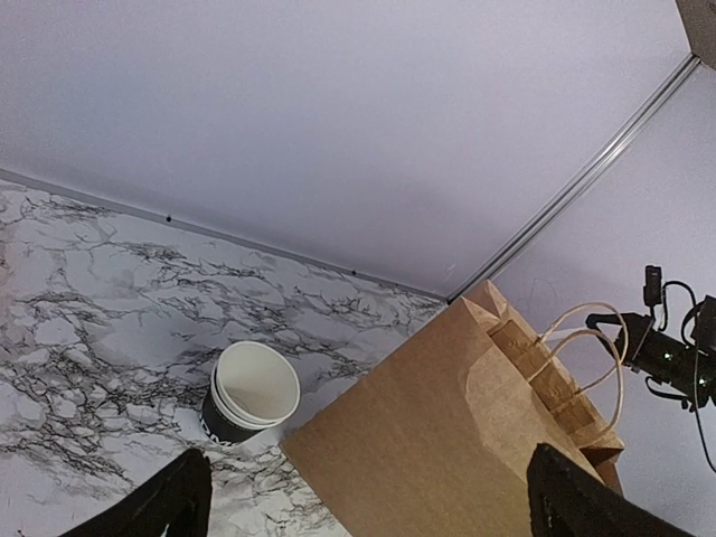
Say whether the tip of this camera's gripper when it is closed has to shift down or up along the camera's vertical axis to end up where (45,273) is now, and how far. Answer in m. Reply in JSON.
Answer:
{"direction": "up", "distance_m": 0.056}

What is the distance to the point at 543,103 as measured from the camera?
24.93 inches

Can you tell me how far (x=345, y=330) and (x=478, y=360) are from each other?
406 mm

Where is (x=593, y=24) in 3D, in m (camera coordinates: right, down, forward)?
(0.429, -0.473, 0.511)

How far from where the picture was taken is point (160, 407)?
0.379m

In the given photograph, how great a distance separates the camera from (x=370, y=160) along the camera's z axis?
645 millimetres

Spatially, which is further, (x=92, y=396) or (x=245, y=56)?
(x=245, y=56)

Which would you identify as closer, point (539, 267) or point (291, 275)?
point (291, 275)

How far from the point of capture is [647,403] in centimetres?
58.8

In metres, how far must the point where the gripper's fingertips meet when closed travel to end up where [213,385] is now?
0.287

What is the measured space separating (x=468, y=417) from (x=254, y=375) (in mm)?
226

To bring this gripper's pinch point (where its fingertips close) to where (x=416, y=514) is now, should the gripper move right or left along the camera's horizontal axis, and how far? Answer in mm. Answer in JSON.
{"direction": "right", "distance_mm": 54}

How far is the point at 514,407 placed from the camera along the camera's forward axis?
11.00 inches

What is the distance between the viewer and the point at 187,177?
0.562m

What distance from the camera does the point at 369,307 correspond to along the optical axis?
76.8cm

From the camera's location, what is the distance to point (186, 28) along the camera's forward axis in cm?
39.1

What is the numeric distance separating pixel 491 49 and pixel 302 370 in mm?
604

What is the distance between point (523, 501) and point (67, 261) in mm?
608

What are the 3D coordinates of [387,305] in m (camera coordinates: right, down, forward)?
(0.049, 0.065, 0.814)

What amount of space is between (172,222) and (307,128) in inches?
11.16

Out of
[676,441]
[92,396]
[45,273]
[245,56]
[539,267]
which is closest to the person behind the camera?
[92,396]

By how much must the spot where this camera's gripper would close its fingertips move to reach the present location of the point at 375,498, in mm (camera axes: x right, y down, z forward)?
(10, 193, 277)

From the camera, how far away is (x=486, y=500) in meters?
0.300

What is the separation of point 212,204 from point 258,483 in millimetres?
457

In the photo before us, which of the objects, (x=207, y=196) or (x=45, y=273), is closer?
(x=45, y=273)

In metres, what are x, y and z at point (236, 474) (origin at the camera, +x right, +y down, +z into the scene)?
(-0.150, 0.232, 0.382)

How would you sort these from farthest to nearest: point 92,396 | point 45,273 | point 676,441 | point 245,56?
1. point 676,441
2. point 245,56
3. point 45,273
4. point 92,396
